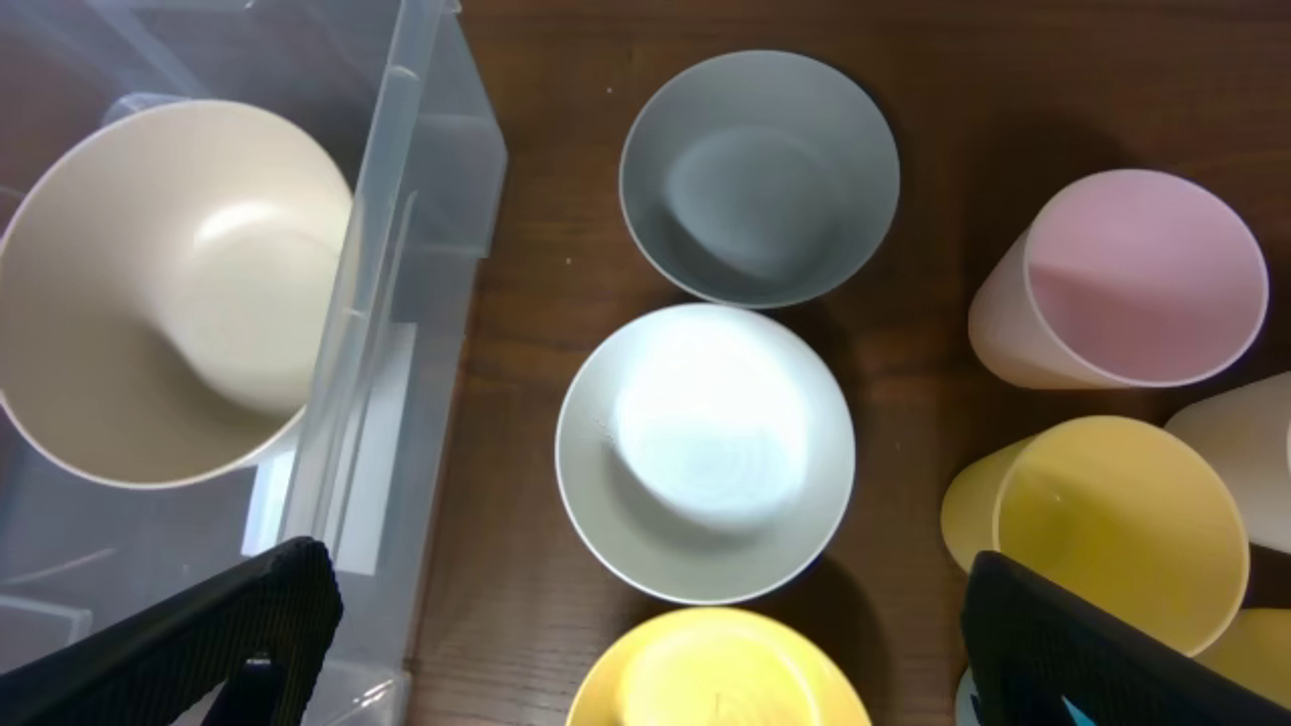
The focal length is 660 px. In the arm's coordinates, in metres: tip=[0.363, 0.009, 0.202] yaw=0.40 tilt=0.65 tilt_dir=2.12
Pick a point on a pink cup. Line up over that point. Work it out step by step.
Pink cup: at (1122, 299)
Where the gripper would land: (693, 536)
Gap right in the picture ~ 0.183 m
Gap up in the picture ~ 0.099 m
Picture right, in the arm's axes = (cos(yaw), sin(yaw)) = (cos(0.40), sin(0.40)) = (0.921, 0.389)
Picture up, in the arm's axes = (-sin(yaw), cos(yaw)) = (-0.389, 0.921)
Move = gap right * picture right + gap up * picture up = 0.183 * (0.921, 0.389) + 0.099 * (-0.389, 0.921) = (0.130, 0.162) m
New position = tip + move = (0.363, 0.009) + (0.130, 0.162) = (0.493, 0.171) m
Distance to move = sqrt(0.130**2 + 0.162**2) = 0.208 m
Lined up before the move (within 0.02 m)? 0.208 >= 0.02, so no
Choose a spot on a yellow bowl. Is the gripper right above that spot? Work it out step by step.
Yellow bowl: at (711, 666)
Where the gripper would land: (693, 536)
Gap right in the picture ~ 0.008 m
Gap up in the picture ~ -0.056 m
Picture right, in the arm's axes = (cos(yaw), sin(yaw)) = (cos(0.40), sin(0.40)) = (0.921, 0.389)
Picture up, in the arm's axes = (-sin(yaw), cos(yaw)) = (-0.389, 0.921)
Move = gap right * picture right + gap up * picture up = 0.008 * (0.921, 0.389) + (-0.056) * (-0.389, 0.921) = (0.029, -0.048) m
New position = tip + move = (0.363, 0.009) + (0.029, -0.048) = (0.392, -0.039) m
Distance to move = sqrt(0.029**2 + (-0.048)**2) = 0.056 m
Lined up (within 0.02 m)? 0.056 >= 0.02, so no
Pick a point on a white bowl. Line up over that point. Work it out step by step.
White bowl: at (707, 442)
Where the gripper would land: (693, 536)
Gap right in the picture ~ 0.007 m
Gap up in the picture ~ 0.042 m
Picture right, in the arm's axes = (cos(yaw), sin(yaw)) = (cos(0.40), sin(0.40)) = (0.921, 0.389)
Picture up, in the arm's axes = (-sin(yaw), cos(yaw)) = (-0.389, 0.921)
Move = gap right * picture right + gap up * picture up = 0.007 * (0.921, 0.389) + 0.042 * (-0.389, 0.921) = (-0.010, 0.041) m
New position = tip + move = (0.363, 0.009) + (-0.010, 0.041) = (0.353, 0.050) m
Distance to move = sqrt((-0.010)**2 + 0.041**2) = 0.042 m
Lined up before the move (within 0.02 m)? 0.042 >= 0.02, so no
